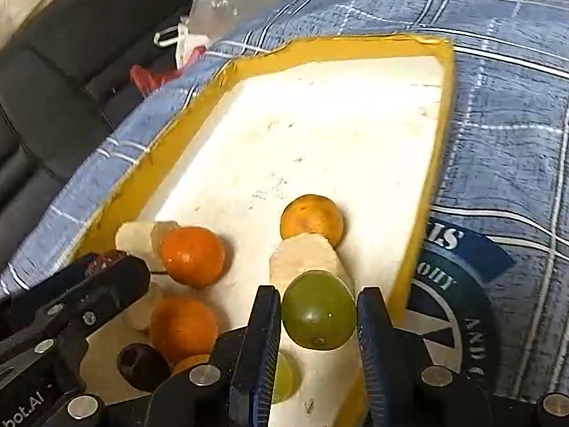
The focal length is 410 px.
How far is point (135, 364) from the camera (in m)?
0.174
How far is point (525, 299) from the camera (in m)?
0.157
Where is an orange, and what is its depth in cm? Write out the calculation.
Location: (193, 254)
Endpoints: (192, 227), (192, 287)
Apparent span = 287 - 227 = 60 px
Actual span ≈ 3.3 cm
Depth = focal length · actual span / apparent span = 410 · 3.3 / 60 = 22.6 cm
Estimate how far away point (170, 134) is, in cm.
27.9
